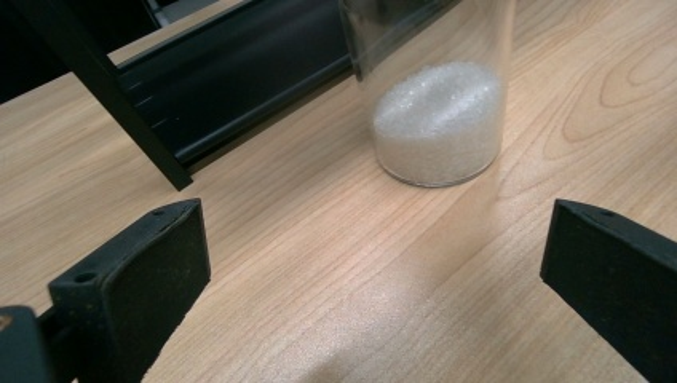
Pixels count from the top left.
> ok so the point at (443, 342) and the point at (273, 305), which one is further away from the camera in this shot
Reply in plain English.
The point at (273, 305) is more distant.
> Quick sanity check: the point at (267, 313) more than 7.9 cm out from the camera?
Yes.
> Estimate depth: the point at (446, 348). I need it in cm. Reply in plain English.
About 16.4 cm.
